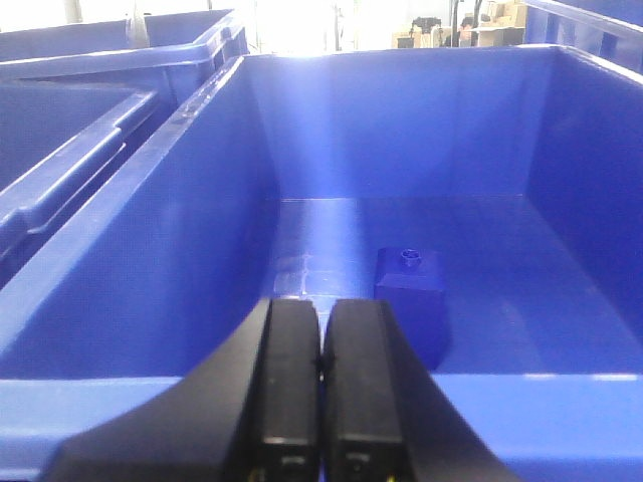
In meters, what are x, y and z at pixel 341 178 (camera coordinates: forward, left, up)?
(0.581, -0.036, 0.048)

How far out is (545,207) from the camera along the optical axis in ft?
1.72

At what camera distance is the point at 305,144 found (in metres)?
0.56

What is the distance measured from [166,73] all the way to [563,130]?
381 mm

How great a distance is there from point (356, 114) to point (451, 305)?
239 mm

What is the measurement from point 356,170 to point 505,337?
26.4 centimetres

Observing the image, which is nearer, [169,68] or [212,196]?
[212,196]

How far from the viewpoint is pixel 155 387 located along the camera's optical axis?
119 mm

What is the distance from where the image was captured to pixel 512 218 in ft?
1.74

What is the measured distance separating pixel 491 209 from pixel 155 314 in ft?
1.36

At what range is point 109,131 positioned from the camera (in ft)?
1.10

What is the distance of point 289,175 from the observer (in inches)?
22.96

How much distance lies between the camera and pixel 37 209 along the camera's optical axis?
240 mm

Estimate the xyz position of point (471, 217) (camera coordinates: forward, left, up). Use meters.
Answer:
(0.539, -0.175, 0.002)

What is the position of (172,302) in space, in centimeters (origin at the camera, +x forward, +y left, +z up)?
(27.6, 7.6, -4.7)

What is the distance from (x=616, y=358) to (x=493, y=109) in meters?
0.28

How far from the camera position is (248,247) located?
0.48 meters

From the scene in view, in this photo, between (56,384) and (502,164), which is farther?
(502,164)

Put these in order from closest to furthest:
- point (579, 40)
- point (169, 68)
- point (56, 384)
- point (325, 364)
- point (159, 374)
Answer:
point (325, 364), point (56, 384), point (159, 374), point (169, 68), point (579, 40)

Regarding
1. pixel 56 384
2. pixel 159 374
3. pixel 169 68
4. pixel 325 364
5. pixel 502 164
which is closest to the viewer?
pixel 325 364

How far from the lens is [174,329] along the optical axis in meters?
0.28

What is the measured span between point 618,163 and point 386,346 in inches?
15.23

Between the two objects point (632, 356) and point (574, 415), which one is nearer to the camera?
point (574, 415)
